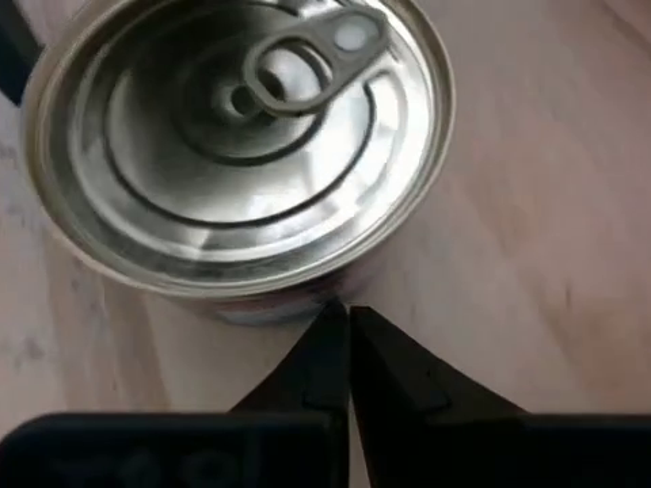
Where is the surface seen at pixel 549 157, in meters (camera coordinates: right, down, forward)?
(0.068, -0.026, 0.137)

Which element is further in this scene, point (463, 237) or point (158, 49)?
point (463, 237)

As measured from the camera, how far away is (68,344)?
11.0 centimetres

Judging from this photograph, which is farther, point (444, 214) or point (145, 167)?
point (444, 214)

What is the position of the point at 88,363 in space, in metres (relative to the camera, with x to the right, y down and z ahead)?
(-0.060, 0.031, 0.109)

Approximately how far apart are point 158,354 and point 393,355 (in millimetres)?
64

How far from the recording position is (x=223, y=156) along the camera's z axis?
81mm

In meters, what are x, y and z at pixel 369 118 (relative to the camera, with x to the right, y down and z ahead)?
(0.008, -0.023, 0.083)

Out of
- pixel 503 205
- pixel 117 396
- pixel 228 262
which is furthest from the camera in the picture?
pixel 503 205

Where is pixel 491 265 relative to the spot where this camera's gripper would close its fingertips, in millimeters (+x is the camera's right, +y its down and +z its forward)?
(40, -13, 12)

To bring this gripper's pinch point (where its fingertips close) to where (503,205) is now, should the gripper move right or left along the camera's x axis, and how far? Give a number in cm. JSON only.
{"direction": "right", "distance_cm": 4.6}

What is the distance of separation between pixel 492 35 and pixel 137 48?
12.1cm

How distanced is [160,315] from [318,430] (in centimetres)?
8.7

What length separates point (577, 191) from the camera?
13.3 cm

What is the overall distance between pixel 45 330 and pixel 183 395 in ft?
0.135

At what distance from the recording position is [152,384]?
0.357ft

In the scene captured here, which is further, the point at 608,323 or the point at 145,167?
the point at 608,323

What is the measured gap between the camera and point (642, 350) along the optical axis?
0.381ft

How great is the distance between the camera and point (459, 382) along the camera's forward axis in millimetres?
68

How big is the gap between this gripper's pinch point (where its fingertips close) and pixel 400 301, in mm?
17

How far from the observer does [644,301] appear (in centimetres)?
12.1

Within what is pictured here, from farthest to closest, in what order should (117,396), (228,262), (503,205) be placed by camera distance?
(503,205)
(117,396)
(228,262)

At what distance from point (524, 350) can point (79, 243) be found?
10.5 cm

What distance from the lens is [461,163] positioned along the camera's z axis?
13.5cm

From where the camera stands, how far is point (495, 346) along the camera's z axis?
0.115 meters

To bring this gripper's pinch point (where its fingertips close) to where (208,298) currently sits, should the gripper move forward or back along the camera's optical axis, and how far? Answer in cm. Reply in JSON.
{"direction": "back", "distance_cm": 3.5}

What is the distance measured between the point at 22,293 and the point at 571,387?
0.478 feet
